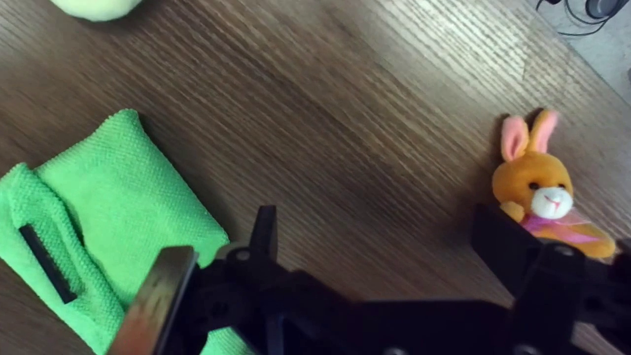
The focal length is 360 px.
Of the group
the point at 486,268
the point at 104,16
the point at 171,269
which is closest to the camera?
the point at 171,269

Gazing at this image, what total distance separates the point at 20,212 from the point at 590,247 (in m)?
0.305

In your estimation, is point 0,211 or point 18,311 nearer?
point 0,211

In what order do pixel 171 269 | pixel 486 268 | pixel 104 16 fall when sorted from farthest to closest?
pixel 486 268 → pixel 104 16 → pixel 171 269

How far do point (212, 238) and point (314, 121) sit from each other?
0.090 metres

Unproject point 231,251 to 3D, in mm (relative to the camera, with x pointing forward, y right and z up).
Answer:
(114, -27, -23)

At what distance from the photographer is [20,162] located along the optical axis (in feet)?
0.698

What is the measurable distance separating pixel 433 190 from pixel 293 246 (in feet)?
0.301

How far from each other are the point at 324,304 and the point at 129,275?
16.5 cm

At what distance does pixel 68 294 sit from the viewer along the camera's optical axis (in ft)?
0.662

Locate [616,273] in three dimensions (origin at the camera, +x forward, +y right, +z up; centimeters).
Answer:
(11.0, 9.1, -2.9)

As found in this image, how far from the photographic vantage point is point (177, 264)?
105mm

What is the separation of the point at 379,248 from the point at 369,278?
0.072ft

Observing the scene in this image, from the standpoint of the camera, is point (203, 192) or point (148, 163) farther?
point (203, 192)

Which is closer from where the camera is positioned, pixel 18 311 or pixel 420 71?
pixel 420 71

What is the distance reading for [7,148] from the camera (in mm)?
211

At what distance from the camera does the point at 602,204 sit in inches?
8.58

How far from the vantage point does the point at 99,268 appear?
208 millimetres

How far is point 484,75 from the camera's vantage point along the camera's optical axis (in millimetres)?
197

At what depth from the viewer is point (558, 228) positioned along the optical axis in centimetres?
18.5

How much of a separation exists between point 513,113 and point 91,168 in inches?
9.25

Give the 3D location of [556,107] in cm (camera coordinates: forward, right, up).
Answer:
(20.1, 13.3, 4.0)

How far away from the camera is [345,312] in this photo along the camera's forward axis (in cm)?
8.2
